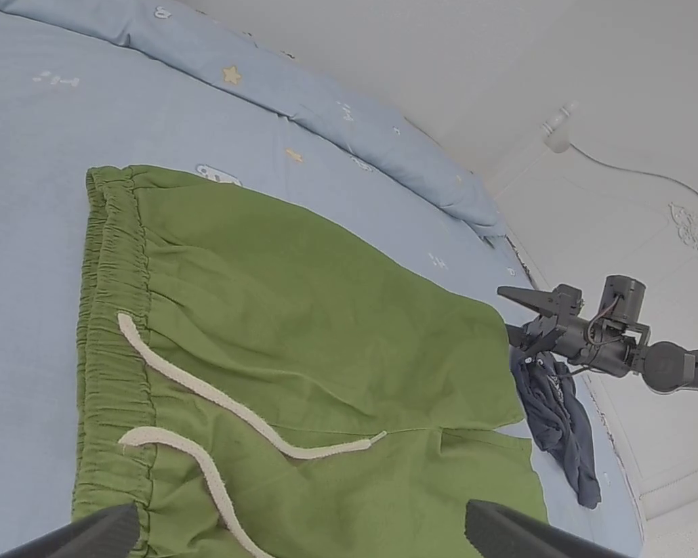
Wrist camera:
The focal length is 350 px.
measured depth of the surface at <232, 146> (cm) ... 41
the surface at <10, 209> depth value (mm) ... 167
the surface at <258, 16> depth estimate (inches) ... 50
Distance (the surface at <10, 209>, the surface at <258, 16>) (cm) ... 152
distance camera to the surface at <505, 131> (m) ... 1.60
